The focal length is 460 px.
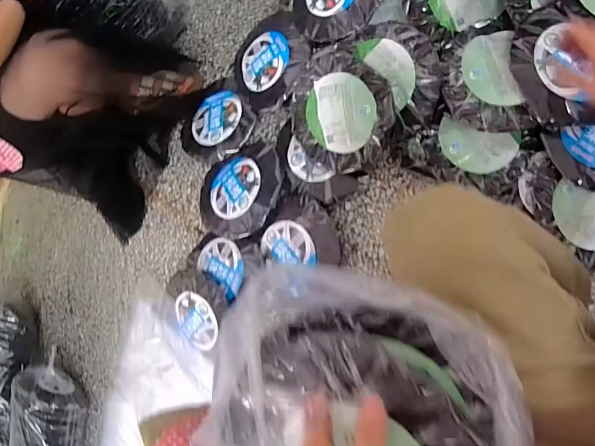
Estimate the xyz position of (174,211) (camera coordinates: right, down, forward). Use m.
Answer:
(-0.283, -0.030, 1.025)

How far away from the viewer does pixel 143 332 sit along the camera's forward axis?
3.291 feet

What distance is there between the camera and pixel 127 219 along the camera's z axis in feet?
3.583

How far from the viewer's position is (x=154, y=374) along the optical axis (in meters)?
0.967

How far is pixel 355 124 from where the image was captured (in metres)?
0.734

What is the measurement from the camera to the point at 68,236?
120.1cm

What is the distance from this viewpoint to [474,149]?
698mm

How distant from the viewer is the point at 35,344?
1208 mm

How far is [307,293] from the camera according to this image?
0.287 m

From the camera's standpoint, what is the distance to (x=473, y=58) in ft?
2.128
